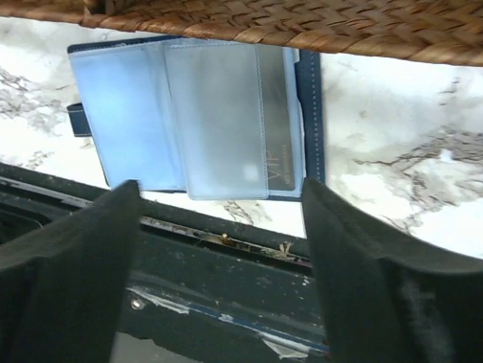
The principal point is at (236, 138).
vector from the fingertips to the dark card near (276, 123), camera axes (x forward, y right, z up), in centimetres? 5.9, 2.9, 2.8
